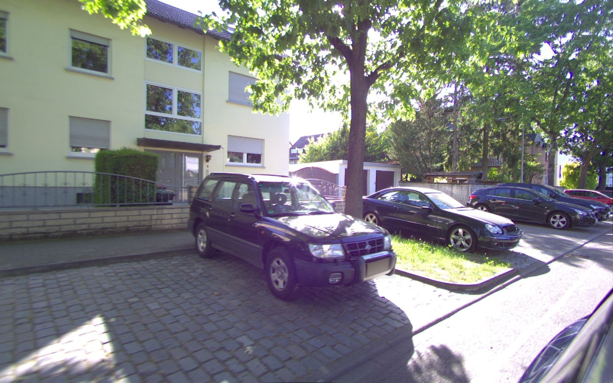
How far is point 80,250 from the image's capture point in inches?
226

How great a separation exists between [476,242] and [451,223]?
2.23 feet

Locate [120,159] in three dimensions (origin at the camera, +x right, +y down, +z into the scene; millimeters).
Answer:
(-4266, -648, 7444)

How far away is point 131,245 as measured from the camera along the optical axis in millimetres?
6217

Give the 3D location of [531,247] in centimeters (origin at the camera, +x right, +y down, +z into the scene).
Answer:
(575, 145, 795)

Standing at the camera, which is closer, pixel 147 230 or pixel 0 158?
pixel 147 230

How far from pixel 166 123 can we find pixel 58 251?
29.3 ft

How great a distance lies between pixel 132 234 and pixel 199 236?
219cm

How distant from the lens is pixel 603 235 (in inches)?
419

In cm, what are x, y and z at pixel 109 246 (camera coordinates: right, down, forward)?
(-370, 108, 609)

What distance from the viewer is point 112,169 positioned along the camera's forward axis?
7.42 m

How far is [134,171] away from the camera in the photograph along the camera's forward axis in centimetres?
767

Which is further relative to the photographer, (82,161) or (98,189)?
(82,161)

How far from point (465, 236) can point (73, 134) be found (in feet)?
40.6

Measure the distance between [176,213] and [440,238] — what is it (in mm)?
6665

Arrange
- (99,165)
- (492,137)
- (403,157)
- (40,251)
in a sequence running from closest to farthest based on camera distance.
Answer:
1. (40,251)
2. (99,165)
3. (403,157)
4. (492,137)

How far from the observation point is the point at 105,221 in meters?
7.15

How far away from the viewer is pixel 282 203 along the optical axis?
5907 millimetres

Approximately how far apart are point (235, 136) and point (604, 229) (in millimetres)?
15297

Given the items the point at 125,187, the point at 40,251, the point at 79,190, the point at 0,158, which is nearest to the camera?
the point at 40,251

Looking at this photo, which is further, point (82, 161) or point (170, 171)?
point (170, 171)

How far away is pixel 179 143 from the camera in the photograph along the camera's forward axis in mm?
11834

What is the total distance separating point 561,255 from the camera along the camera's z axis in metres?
7.26
